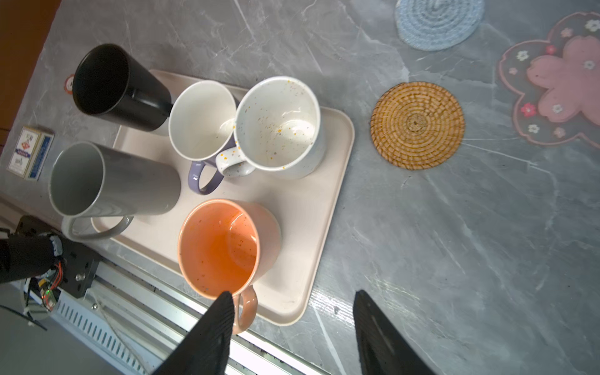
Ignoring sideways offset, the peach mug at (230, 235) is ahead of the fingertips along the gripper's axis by 17cm.
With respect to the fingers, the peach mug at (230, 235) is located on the left.
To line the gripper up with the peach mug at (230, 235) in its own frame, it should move 8cm left and 11cm down.
